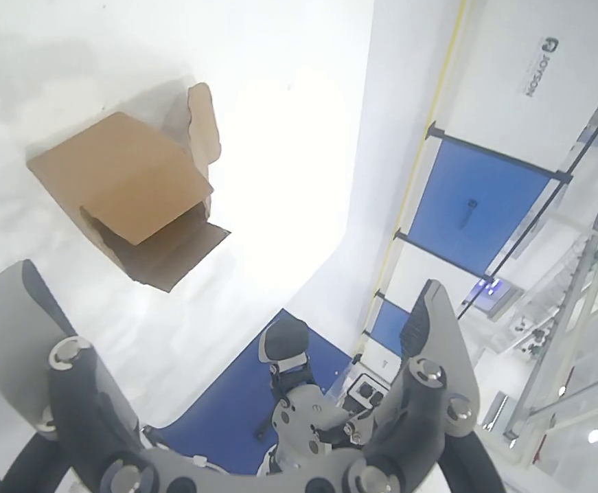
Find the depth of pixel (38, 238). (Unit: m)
about 0.233 meters

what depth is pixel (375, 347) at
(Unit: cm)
about 569.3 centimeters

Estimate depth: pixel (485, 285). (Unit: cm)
about 383.6 centimeters

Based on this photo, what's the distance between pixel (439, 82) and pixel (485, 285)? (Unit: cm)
about 223.0 centimeters

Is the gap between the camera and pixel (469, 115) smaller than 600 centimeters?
yep

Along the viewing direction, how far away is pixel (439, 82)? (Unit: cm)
about 282.5 centimeters

